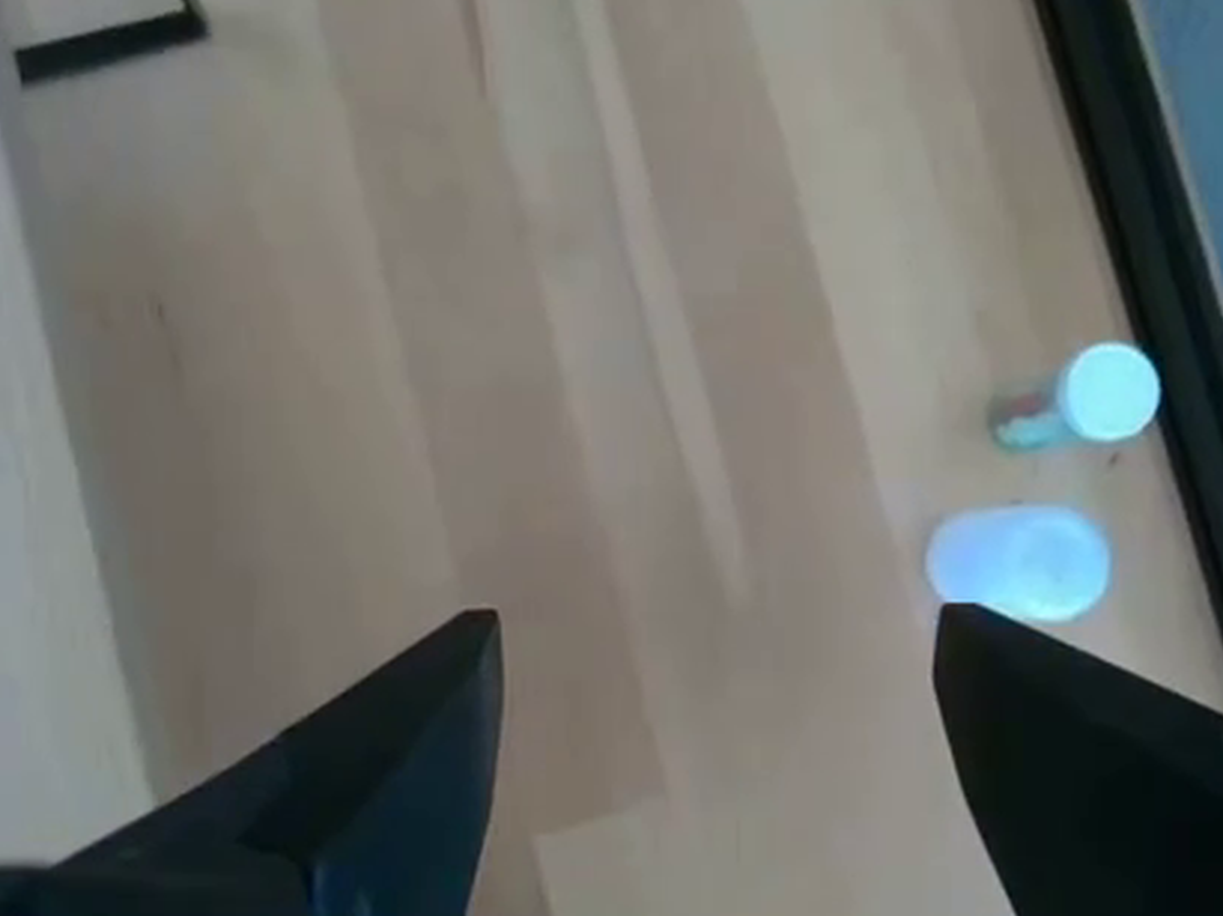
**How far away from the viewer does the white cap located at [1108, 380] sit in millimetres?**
265

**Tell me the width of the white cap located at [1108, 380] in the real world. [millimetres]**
27

